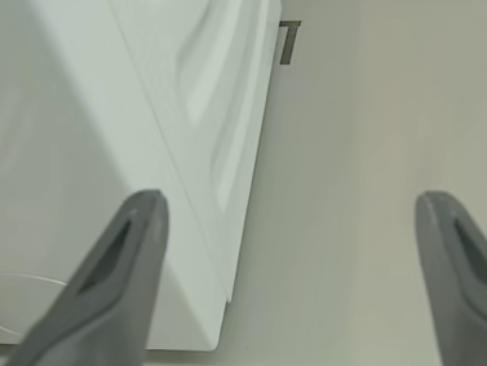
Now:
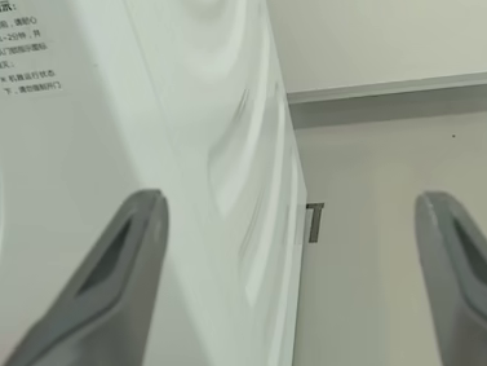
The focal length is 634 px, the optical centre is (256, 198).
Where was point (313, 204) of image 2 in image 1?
[287, 22]
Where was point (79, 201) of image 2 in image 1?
out of view
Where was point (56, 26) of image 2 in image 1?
out of view
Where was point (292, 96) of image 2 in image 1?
out of view
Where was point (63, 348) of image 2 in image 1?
on the gripper
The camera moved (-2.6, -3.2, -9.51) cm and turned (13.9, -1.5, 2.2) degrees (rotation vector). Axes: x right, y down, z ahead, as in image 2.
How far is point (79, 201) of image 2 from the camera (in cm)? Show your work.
Match in image 1: out of view, so can't triangulate
Estimated depth ~ 33.6 cm
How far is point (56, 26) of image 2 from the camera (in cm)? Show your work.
Match in image 1: out of view, so can't triangulate
Estimated depth ~ 28.1 cm
